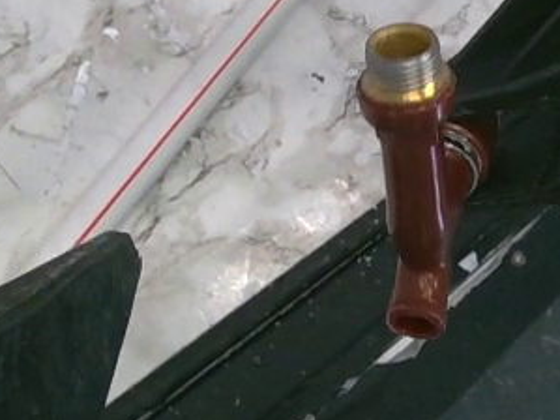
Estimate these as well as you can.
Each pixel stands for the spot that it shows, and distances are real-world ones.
[request] Can you estimate how far the spot at pixel (263, 135) is from the spot at pixel (175, 374)?
[reply] 15.0 cm
[request] Tell me if the spot at pixel (341, 252) is nearer to the camera than 40 cm. Write 1 for yes and 0 for no.
[reply] 0
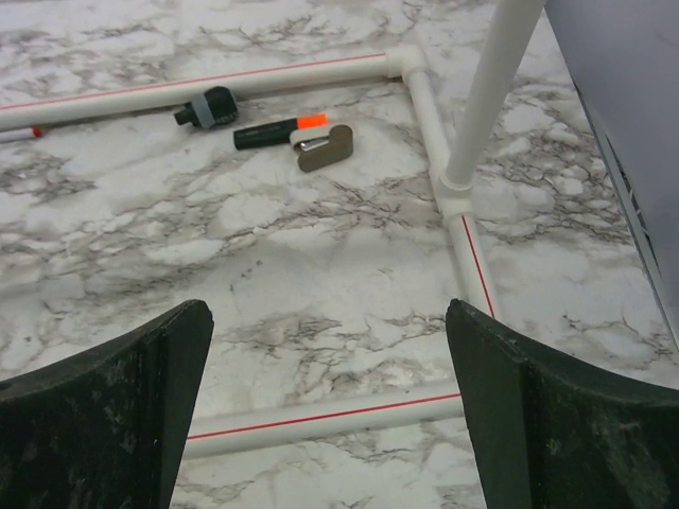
[request] Can you estimate how far the spot at pixel (463, 242) is from the spot at pixel (120, 124)?
[reply] 41.2 cm
[request] Tell me if the spot at pixel (463, 242) is nearer to the camera than 20 cm. Write 1 for yes and 0 for no.
[reply] 0
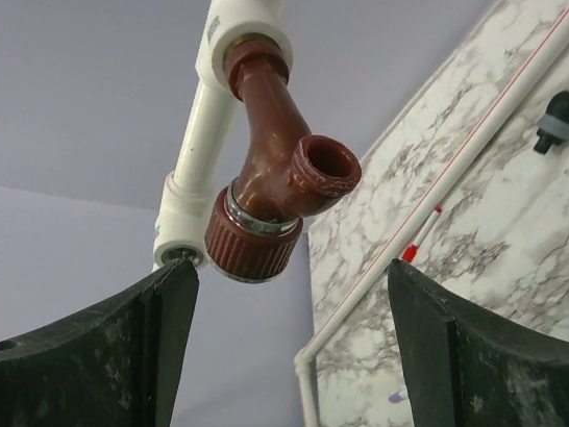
[request] Can you estimate how far the spot at pixel (386, 248) is from the spot at pixel (164, 220)?
[reply] 48.4 cm
[request] Tell me if the spot at pixel (164, 220) is nearer to the camera than 50 cm. Write 1 for yes and 0 for no.
[reply] 1
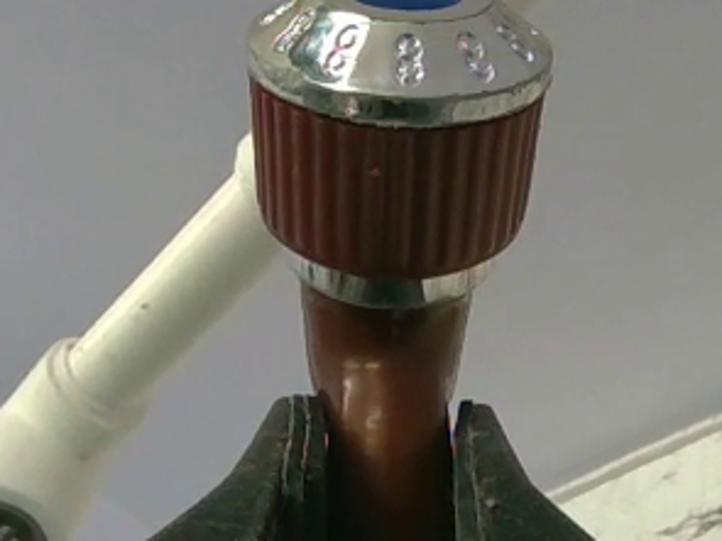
[request] Can you estimate how far the spot at pixel (89, 454) is from the spot at pixel (698, 517)?
[reply] 47.0 cm
[request] Tell me if the spot at pixel (698, 517) is nearer to the camera than 100 cm. Write 1 for yes and 0 for no.
[reply] 1
